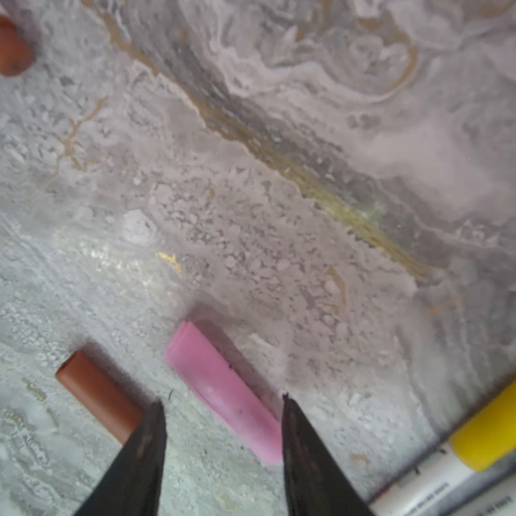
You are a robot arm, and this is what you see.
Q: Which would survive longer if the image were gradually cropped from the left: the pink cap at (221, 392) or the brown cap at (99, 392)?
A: the pink cap
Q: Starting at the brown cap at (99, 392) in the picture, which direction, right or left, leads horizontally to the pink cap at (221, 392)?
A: right
